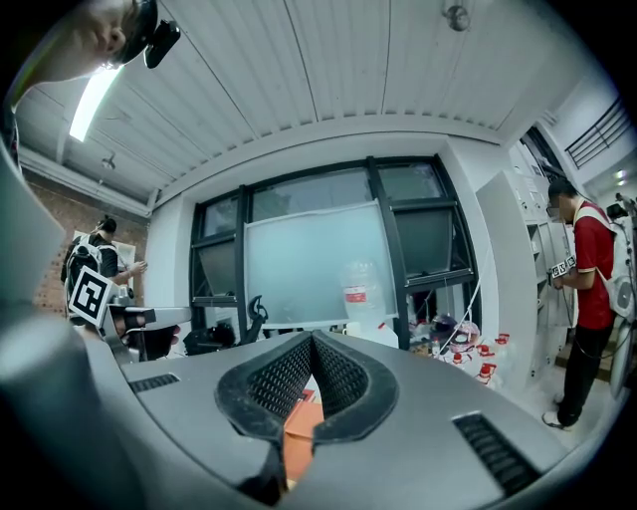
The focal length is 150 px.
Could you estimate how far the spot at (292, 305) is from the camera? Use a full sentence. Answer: The distance between the lens and the spot at (292, 305) is 1518 mm.
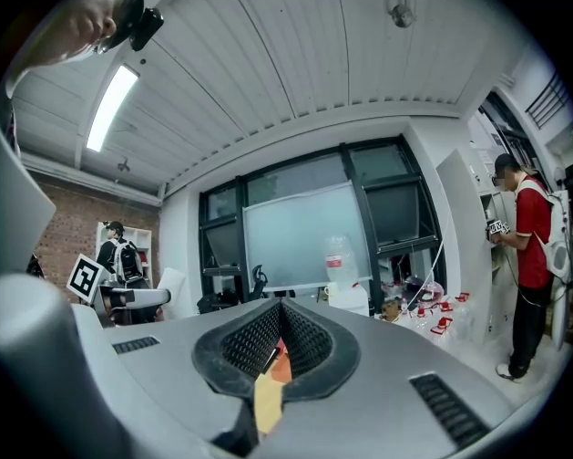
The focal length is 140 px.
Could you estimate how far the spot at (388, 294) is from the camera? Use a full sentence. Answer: The distance between the lens and the spot at (388, 294) is 1595 mm.
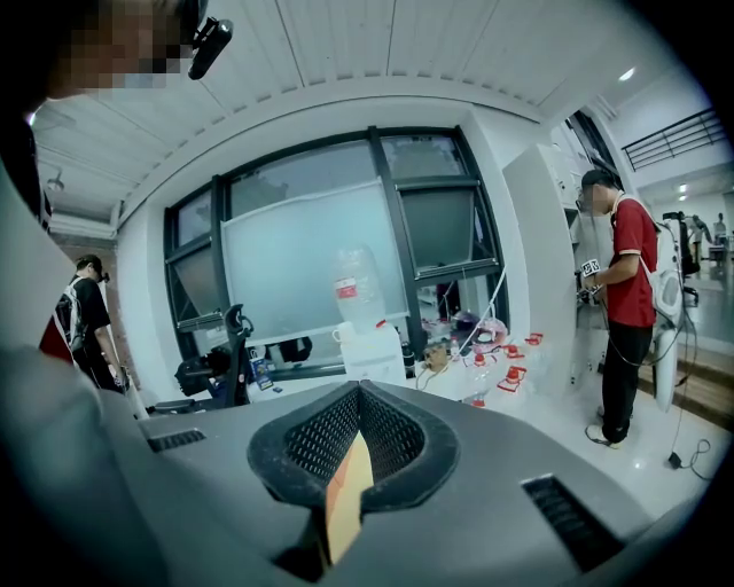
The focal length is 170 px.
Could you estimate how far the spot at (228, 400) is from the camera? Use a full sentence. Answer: The distance between the lens and the spot at (228, 400) is 765 mm.
